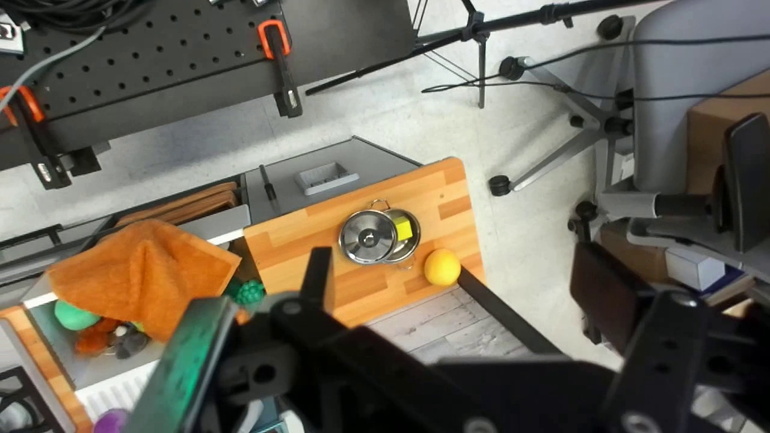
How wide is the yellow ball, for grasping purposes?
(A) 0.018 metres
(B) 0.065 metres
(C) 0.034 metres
B
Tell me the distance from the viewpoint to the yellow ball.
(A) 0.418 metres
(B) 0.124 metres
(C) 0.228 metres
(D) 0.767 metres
D
